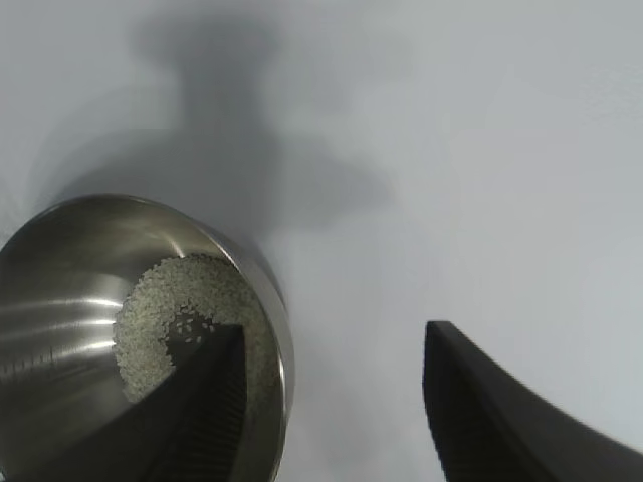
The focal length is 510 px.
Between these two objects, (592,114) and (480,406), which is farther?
(592,114)

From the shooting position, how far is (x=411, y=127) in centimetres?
32.7

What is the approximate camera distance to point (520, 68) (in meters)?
0.315

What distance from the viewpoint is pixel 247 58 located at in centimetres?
35.3

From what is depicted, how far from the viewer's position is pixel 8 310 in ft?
0.950

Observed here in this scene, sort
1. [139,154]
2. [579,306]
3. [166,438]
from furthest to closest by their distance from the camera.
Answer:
[139,154]
[579,306]
[166,438]

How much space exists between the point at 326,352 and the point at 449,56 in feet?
0.667

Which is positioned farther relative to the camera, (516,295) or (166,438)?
(516,295)

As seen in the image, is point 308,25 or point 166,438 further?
point 308,25

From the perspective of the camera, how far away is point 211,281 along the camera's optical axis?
34.2 cm

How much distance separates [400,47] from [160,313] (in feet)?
0.772

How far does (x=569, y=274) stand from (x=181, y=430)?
0.281m

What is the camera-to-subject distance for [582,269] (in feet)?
0.992

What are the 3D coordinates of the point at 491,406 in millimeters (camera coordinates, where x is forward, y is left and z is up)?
(82, -26, -28)

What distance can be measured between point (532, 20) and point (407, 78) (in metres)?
0.081

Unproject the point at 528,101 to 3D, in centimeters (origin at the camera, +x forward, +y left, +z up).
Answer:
(31.3, -12.3, 7.7)

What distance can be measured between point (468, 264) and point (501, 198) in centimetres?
4.5

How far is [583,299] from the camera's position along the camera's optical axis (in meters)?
0.301

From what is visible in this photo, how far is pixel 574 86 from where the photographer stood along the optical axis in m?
0.308

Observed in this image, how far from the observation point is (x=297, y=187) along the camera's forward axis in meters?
0.341

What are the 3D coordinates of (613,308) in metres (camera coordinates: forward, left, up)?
(0.298, -0.165, -0.045)

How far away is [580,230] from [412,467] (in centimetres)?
17.5

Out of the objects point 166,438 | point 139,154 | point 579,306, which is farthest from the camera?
point 139,154
